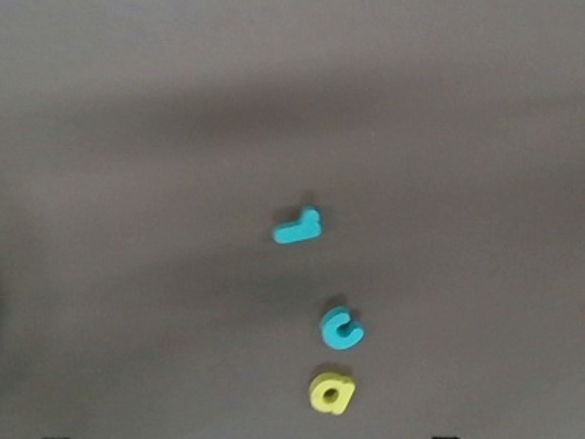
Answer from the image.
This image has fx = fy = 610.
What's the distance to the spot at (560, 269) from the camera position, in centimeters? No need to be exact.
Around 37 centimeters.
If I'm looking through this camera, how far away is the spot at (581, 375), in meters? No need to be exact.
It's 0.40 meters away.
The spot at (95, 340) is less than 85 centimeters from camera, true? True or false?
true
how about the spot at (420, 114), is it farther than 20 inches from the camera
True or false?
false
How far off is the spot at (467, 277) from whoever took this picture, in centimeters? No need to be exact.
Maybe 36 centimeters.
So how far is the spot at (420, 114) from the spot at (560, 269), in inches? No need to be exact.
5 inches
